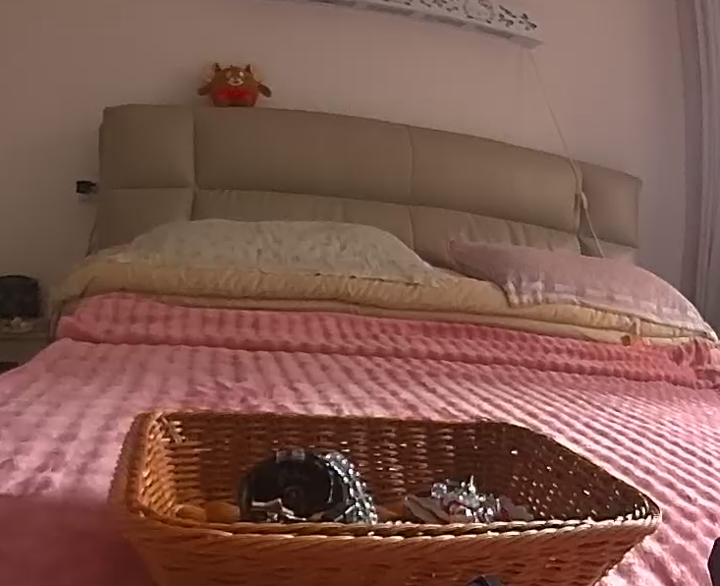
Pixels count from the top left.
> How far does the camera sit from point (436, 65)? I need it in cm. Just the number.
204.8
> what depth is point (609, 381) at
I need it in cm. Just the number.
110.4
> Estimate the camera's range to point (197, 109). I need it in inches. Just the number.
70.3
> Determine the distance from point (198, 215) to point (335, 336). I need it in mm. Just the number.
786
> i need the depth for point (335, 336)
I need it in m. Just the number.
1.125
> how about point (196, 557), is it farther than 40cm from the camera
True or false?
false
